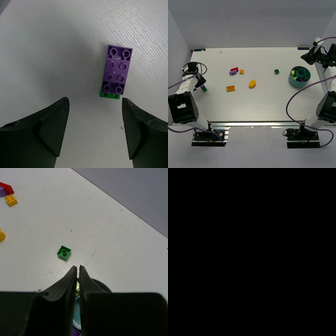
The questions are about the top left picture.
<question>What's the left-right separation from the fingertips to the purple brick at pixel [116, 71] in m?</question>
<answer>Right: 0.027 m.</answer>
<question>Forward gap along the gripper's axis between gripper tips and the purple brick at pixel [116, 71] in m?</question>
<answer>~0.046 m.</answer>
